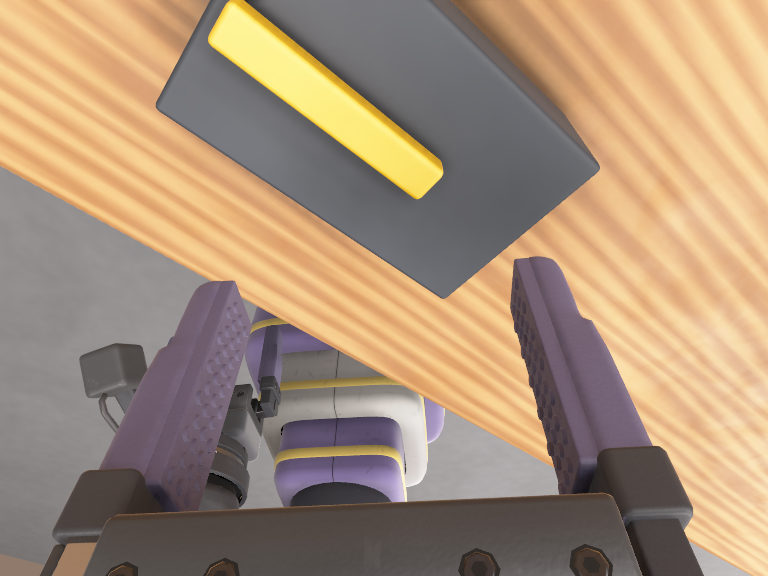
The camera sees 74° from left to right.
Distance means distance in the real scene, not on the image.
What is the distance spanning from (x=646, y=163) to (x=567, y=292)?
0.151m

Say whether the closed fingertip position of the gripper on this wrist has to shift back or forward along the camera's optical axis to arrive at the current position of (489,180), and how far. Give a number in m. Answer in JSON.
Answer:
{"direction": "forward", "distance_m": 0.048}

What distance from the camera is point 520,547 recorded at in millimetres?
61

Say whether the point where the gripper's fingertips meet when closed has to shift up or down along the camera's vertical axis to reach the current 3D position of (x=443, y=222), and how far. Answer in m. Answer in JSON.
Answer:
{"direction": "up", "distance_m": 0.026}

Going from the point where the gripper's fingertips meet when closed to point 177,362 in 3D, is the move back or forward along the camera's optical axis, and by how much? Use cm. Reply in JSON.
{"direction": "back", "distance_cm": 2.5}

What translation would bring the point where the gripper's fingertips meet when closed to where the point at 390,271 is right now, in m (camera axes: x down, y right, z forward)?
(-0.010, 0.006, 0.138)

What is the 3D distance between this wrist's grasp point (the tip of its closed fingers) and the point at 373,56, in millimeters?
74

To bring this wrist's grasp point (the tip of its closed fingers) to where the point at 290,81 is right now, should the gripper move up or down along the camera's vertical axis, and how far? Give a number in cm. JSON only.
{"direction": "up", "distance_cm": 6.2}

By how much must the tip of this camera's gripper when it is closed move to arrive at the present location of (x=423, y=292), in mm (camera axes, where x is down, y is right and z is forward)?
(1, 24, 147)

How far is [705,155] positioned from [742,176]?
0.92 inches

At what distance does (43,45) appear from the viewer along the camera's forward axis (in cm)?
19.8

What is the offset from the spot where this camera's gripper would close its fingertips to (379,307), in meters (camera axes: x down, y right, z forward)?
(0.010, 0.000, 0.155)

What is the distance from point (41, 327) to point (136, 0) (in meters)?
1.430

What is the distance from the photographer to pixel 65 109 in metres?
0.214

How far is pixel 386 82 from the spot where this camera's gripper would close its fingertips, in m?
0.070

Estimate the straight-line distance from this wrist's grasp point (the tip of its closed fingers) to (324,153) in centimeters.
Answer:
6.6

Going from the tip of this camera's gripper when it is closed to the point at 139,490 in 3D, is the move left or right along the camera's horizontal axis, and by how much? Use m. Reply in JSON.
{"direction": "left", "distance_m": 0.038}

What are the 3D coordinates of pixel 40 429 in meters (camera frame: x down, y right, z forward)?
(0.460, -1.116, 1.642)

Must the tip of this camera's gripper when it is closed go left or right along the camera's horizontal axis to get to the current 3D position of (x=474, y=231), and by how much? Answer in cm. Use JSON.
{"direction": "right", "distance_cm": 3.7}

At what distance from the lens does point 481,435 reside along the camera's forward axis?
1.641m
